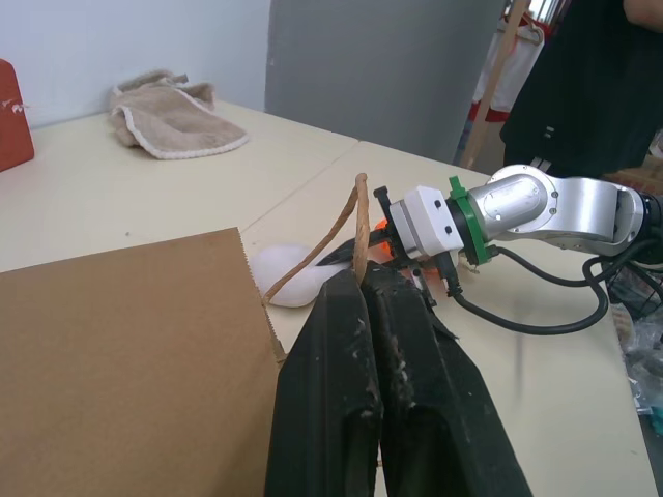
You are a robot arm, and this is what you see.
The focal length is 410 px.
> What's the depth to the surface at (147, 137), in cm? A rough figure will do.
~54 cm
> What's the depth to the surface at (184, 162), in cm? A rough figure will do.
~54 cm
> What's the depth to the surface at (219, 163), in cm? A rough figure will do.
~56 cm
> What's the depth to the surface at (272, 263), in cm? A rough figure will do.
~36 cm
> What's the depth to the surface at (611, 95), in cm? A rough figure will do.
~88 cm
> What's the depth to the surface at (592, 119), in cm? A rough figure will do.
~90 cm
